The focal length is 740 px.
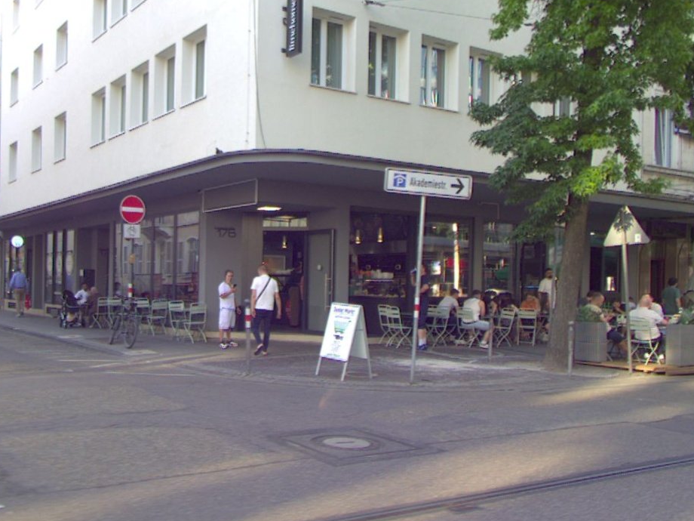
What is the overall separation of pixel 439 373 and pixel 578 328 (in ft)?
14.9

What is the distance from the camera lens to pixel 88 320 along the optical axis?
2136cm

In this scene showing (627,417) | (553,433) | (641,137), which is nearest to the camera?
(553,433)

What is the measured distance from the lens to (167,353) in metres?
13.7

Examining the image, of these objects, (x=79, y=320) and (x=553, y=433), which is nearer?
(x=553, y=433)

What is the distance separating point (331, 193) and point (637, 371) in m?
6.94

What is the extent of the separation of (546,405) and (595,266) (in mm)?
14348

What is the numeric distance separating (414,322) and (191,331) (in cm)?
524

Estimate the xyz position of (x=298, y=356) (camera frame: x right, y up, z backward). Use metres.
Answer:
(-0.92, -1.68, -13.65)

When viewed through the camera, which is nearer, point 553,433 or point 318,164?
point 553,433

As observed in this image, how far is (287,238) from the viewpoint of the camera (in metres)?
26.0

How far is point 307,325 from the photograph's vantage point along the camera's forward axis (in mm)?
17336

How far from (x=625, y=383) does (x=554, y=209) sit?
4.28 meters

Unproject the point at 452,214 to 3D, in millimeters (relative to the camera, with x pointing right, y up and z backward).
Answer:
(2575, 1120, -19733)

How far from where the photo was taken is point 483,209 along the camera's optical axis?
20.2 metres

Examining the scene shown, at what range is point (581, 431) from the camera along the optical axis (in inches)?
323

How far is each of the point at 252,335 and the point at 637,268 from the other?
14.8 m

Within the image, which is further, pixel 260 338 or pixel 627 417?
pixel 260 338

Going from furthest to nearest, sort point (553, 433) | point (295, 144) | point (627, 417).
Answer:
point (295, 144), point (627, 417), point (553, 433)

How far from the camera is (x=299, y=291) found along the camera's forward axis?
57.2ft

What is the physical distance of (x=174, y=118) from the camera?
18.2 metres

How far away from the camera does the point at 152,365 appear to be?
11961mm

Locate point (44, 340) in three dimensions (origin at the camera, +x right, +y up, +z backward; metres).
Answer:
(-6.72, -1.72, -15.68)
